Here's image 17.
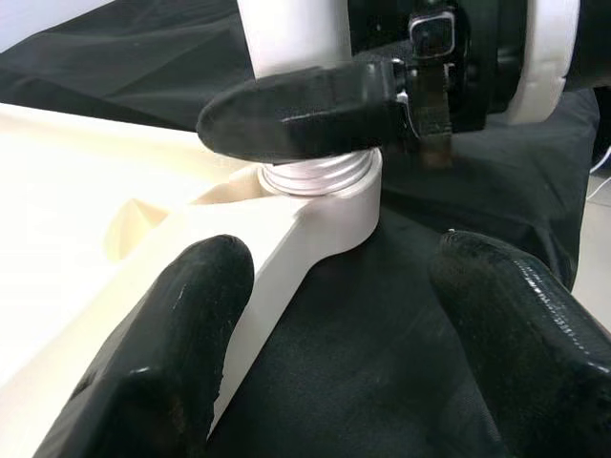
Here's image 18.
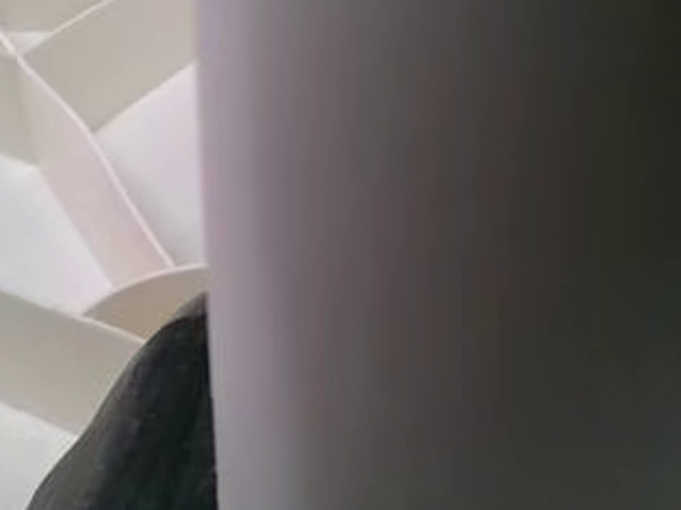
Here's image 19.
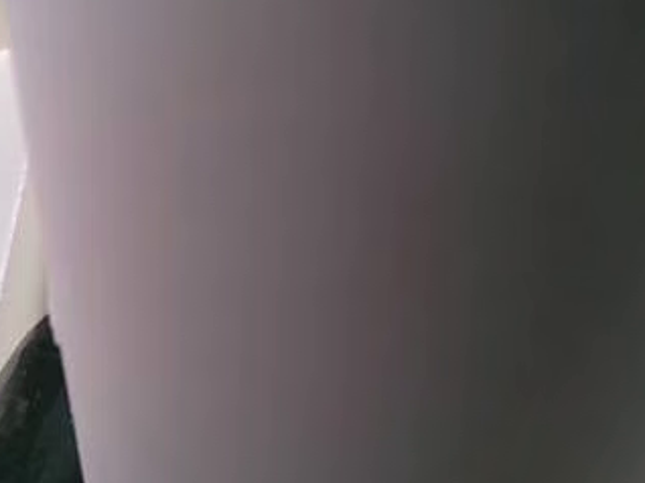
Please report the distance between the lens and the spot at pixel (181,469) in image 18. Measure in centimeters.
around 6.3cm
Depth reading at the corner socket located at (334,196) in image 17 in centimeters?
around 14.1cm
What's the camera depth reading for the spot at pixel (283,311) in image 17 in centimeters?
around 14.6cm
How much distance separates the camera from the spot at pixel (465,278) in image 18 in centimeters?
around 4.8cm
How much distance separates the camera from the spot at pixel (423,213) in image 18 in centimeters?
around 4.7cm
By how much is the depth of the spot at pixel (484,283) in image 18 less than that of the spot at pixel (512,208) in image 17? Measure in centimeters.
12.4cm
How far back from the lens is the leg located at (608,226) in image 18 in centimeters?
around 4.5cm
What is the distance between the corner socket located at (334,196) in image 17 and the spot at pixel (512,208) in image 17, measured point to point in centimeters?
around 8.7cm
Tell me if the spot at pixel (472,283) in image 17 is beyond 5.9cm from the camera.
yes
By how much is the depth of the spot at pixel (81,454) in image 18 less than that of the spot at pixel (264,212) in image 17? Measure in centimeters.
7.3cm
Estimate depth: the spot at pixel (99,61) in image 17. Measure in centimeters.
around 34.4cm
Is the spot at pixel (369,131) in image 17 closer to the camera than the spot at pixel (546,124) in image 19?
no
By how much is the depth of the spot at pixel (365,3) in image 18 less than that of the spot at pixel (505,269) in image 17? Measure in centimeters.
2.7cm
